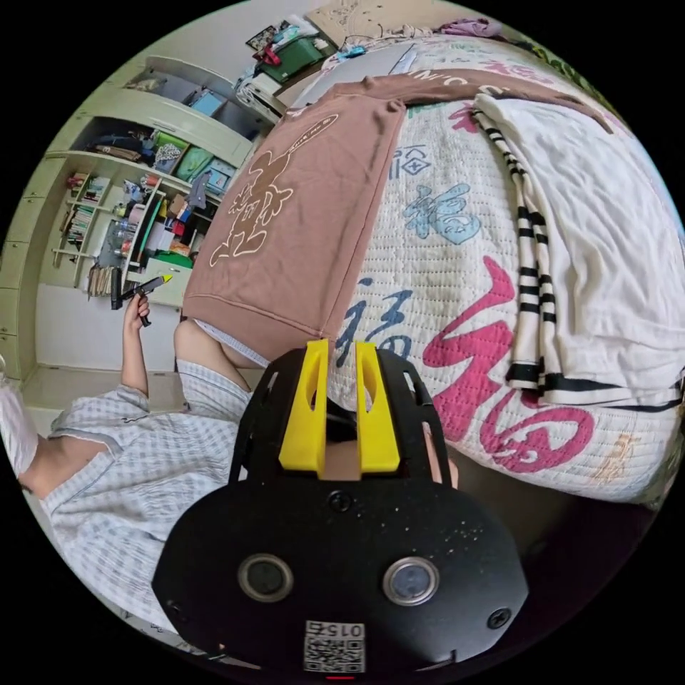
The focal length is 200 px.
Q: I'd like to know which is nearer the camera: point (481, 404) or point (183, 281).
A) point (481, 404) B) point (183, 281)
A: A)
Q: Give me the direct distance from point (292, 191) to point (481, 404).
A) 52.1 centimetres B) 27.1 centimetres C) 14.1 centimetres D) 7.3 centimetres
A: A)
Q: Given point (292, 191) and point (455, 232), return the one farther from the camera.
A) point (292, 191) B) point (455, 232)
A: A)
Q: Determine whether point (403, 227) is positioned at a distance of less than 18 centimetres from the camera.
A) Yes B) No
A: B)
